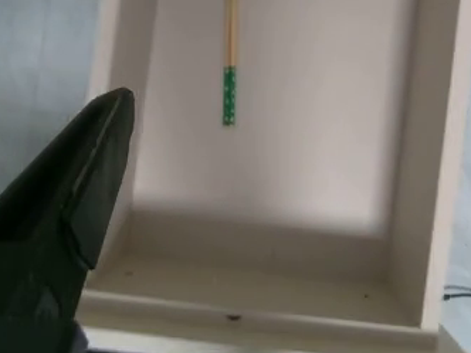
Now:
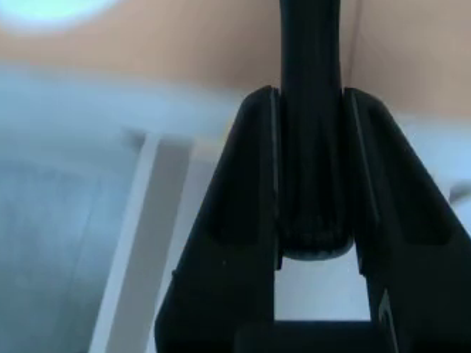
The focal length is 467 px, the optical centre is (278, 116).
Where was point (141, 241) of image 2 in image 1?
[124, 21]
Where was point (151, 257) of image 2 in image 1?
[135, 45]
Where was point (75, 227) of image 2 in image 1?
[28, 53]
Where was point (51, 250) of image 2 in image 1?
[5, 78]
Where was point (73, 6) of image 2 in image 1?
out of view
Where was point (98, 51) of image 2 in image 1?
out of view
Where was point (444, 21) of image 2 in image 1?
out of view
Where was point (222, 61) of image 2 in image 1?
out of view
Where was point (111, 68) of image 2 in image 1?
out of view
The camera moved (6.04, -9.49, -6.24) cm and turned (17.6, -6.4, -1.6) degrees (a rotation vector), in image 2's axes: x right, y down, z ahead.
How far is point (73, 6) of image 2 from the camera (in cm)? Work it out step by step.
Match in image 1: out of view, so can't triangulate
Estimated depth ≈ 28.0 cm
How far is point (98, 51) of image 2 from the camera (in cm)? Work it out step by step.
Match in image 1: out of view, so can't triangulate
Estimated depth ≈ 30.3 cm
